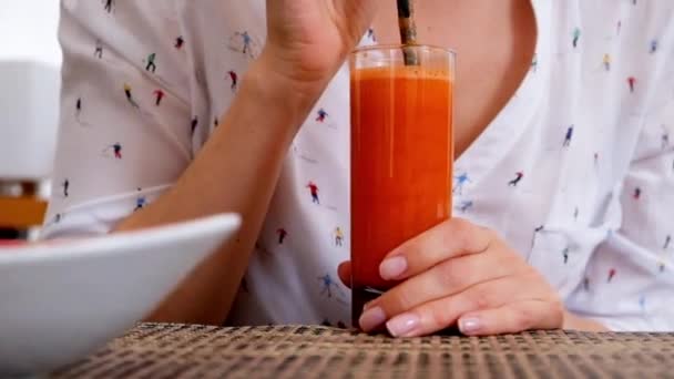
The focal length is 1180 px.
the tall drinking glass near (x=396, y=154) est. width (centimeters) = 5.7
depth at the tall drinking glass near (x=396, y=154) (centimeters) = 66.3
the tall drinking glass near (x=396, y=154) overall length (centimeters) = 16.0
